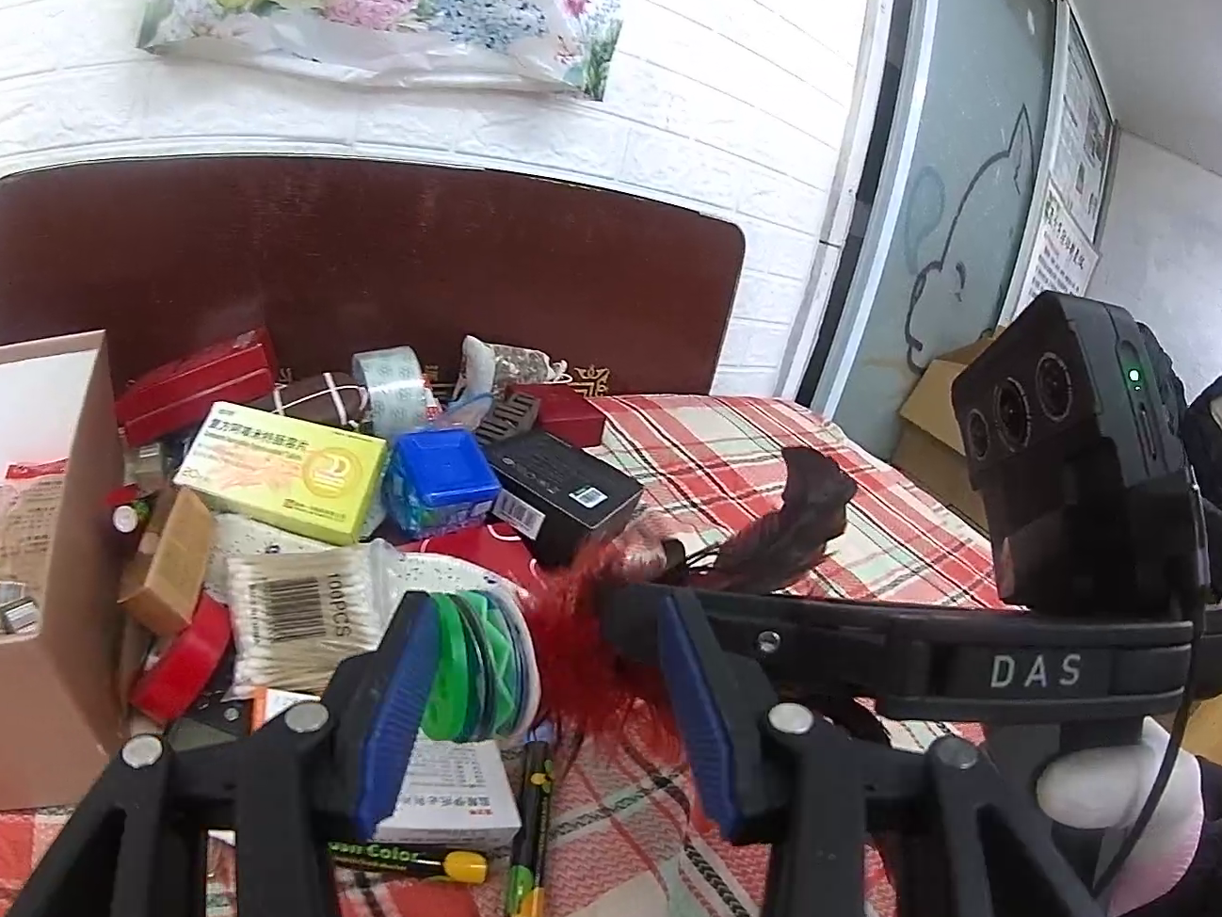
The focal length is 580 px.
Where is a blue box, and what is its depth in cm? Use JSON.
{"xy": [441, 476], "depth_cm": 33.6}
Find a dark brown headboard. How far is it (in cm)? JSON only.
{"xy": [365, 260], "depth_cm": 49.5}
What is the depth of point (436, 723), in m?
0.122
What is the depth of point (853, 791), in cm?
5.9
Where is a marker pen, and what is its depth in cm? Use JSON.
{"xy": [530, 834], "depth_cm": 21.3}
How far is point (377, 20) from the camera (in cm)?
36.3
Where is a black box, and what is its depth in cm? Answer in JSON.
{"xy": [562, 490], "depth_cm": 38.7}
